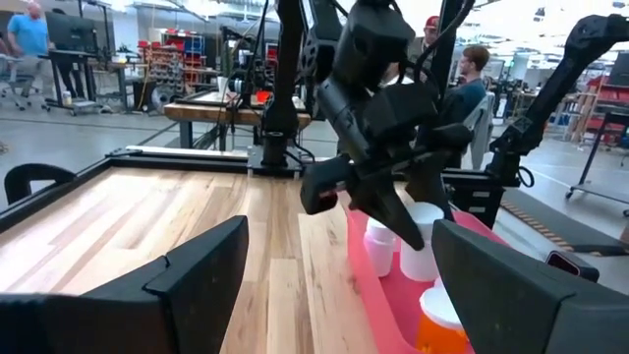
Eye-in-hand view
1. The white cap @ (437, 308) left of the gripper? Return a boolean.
False
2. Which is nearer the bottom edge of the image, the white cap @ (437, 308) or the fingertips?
The white cap @ (437, 308).
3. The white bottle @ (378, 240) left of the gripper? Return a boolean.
False
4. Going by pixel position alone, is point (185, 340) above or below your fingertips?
Below.
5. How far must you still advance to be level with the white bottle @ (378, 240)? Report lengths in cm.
25.2 cm.
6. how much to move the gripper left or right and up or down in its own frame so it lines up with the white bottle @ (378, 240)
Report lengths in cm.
6.6 cm right, 15.1 cm down.
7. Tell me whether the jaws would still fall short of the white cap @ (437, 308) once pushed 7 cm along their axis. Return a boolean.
True
